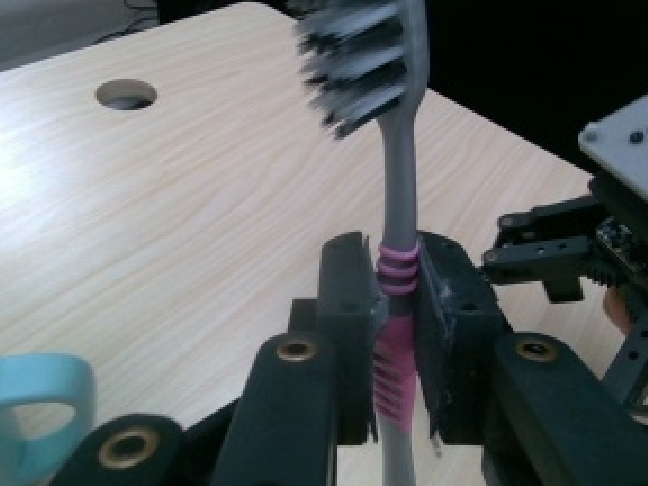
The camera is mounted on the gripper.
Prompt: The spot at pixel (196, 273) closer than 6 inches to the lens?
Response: No

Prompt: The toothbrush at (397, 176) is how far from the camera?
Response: 92 millimeters

